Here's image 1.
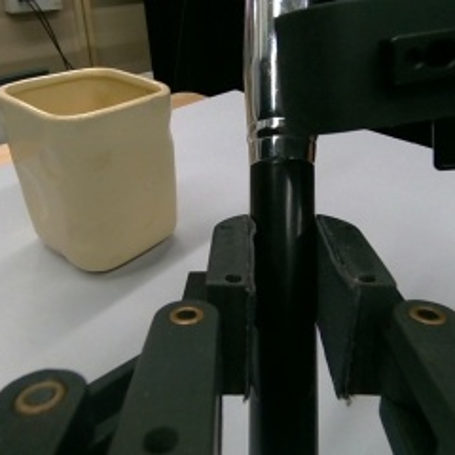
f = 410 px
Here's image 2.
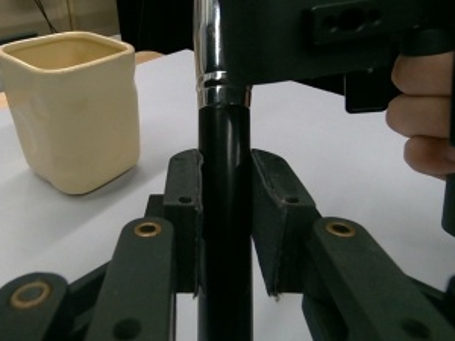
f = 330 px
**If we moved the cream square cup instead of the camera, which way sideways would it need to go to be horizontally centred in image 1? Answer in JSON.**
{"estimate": "right"}

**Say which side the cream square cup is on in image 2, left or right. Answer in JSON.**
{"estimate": "left"}

